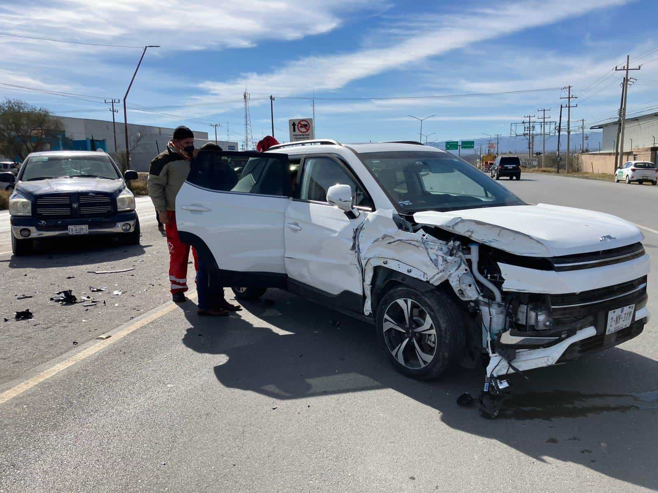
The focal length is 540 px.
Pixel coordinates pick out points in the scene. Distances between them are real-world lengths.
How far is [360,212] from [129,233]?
759cm

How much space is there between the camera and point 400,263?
3969 millimetres

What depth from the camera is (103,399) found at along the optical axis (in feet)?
12.9

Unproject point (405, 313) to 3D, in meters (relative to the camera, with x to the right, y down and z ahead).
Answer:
(0.58, 0.50, 4.05)

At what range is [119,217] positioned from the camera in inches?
411

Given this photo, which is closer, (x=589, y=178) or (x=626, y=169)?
(x=626, y=169)

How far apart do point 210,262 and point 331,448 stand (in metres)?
2.80

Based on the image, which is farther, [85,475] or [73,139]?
[73,139]

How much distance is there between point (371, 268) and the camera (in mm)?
4273

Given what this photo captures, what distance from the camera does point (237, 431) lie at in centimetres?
343

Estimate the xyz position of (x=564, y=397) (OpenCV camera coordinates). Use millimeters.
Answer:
(1630, 1046, 3736)

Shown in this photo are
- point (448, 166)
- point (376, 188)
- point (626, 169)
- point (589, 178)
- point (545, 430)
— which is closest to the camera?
point (545, 430)

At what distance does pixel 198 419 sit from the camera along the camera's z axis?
3.61 metres

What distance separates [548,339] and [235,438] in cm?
206

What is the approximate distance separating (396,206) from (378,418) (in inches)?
63.7

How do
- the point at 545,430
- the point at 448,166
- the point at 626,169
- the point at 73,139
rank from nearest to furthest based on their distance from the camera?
the point at 545,430 → the point at 448,166 → the point at 626,169 → the point at 73,139

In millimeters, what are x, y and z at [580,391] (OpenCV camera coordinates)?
(1779, 1027, 3812)

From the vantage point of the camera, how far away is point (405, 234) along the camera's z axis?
12.9 ft

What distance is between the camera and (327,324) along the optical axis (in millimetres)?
5613

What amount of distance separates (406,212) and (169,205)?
3534 millimetres

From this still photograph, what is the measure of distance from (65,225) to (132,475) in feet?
26.5

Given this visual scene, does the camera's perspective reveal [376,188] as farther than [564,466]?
Yes

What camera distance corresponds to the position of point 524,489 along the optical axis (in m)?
2.75
